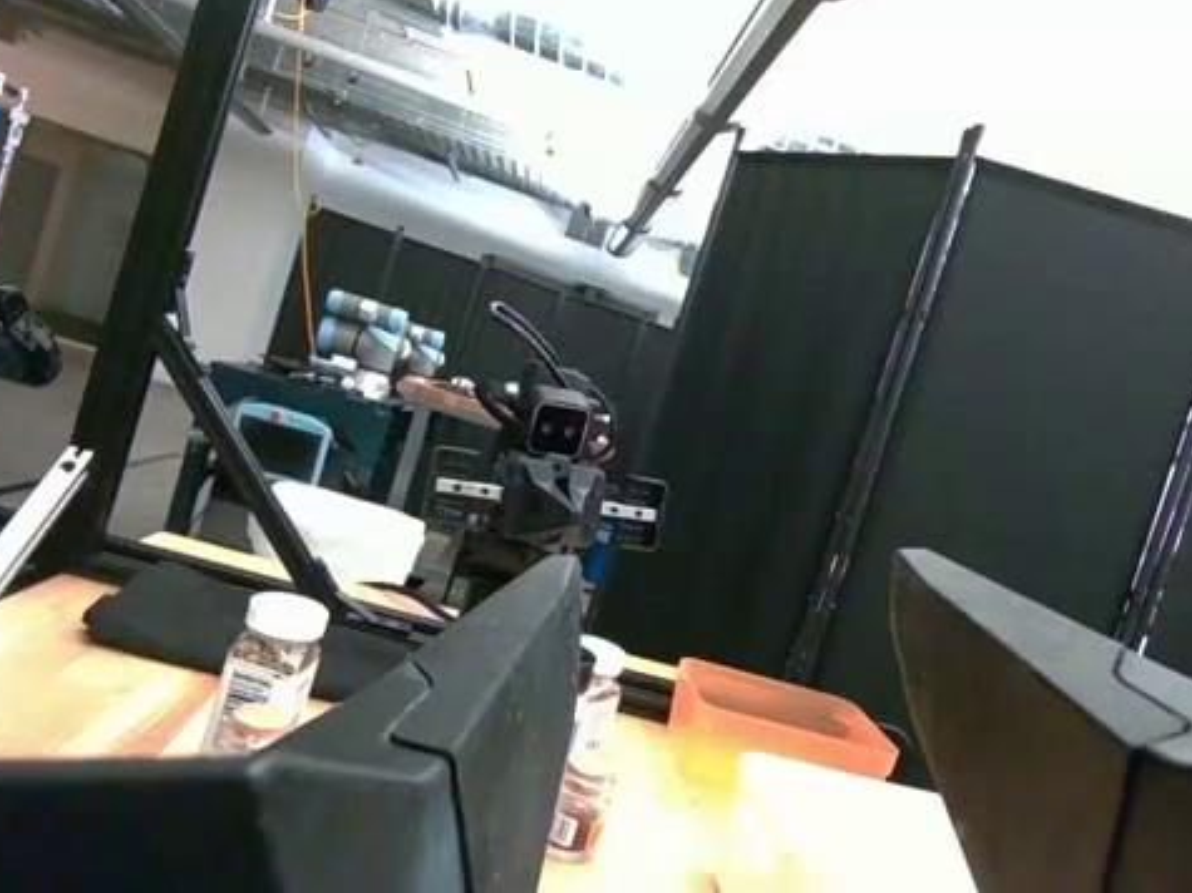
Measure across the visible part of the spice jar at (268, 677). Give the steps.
Real size ≈ 4.8 cm
Opposite edges: (224, 665), (309, 688)
Apparent size = √((309 − 224)² + (688 − 665)²) = 88 px
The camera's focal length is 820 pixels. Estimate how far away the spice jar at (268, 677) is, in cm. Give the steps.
Depth = focal length × real size / apparent size = 820 × 4.8 / 88 = 44.7 cm
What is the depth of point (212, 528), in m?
2.72
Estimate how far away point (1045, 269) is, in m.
1.44
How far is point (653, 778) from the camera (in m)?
0.66
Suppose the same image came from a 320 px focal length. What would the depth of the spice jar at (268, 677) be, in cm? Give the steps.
Depth = focal length × real size / apparent size = 320 × 4.8 / 88 = 17.5 cm
